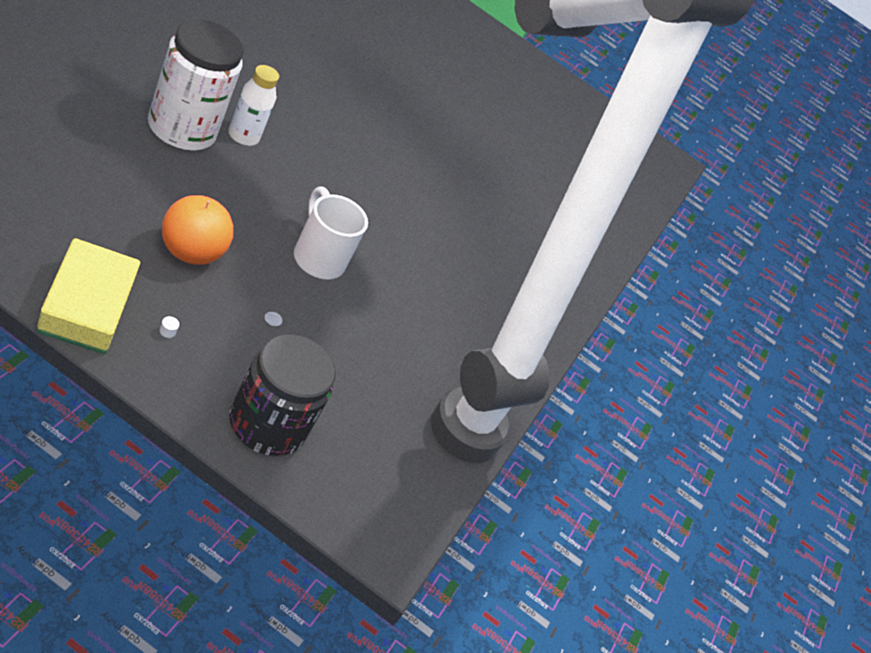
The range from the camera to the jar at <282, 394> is 1.12 m.
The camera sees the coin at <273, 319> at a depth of 1.31 m.
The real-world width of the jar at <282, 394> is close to 0.08 m.
